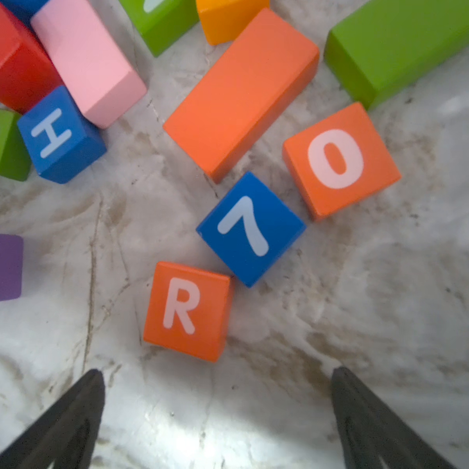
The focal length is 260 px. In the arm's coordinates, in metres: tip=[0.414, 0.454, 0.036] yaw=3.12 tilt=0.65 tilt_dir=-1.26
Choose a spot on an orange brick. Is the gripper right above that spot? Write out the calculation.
Orange brick: pixel (337, 157)
Going straight down, the gripper lands at: (227, 372)
Gap right in the picture ≈ 0.042 m
Gap up in the picture ≈ 0.074 m
Picture right, in the arm's axes = (cos(yaw), sin(yaw)) = (cos(3.12), sin(3.12)) = (-1.000, 0.022)
Picture up, in the arm's axes = (-sin(yaw), cos(yaw)) = (-0.022, -1.000)
Move = gap right × picture right + gap up × picture up = 0.042 × (-1.000, 0.022) + 0.074 × (-0.022, -1.000) = (-0.044, -0.073) m
New position = tip + move = (0.414, 0.454) + (-0.044, -0.073) = (0.370, 0.381) m
Distance to move = √((-0.044)² + (-0.073)²) = 0.085 m
Lined up (within 0.02 m)? 0.085 ≥ 0.02, so no
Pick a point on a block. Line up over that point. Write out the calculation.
Block: pixel (264, 70)
Going straight down, the gripper lands at: (227, 372)
Gap right in the picture ≈ 0.019 m
Gap up in the picture ≈ 0.107 m
Picture right, in the arm's axes = (cos(yaw), sin(yaw)) = (cos(3.12), sin(3.12)) = (-1.000, 0.022)
Picture up, in the arm's axes = (-sin(yaw), cos(yaw)) = (-0.022, -1.000)
Move = gap right × picture right + gap up × picture up = 0.019 × (-1.000, 0.022) + 0.107 × (-0.022, -1.000) = (-0.021, -0.107) m
New position = tip + move = (0.414, 0.454) + (-0.021, -0.107) = (0.393, 0.347) m
Distance to move = √((-0.021)² + (-0.107)²) = 0.109 m
Lined up already (within 0.02 m)? 0.109 ≥ 0.02, so no
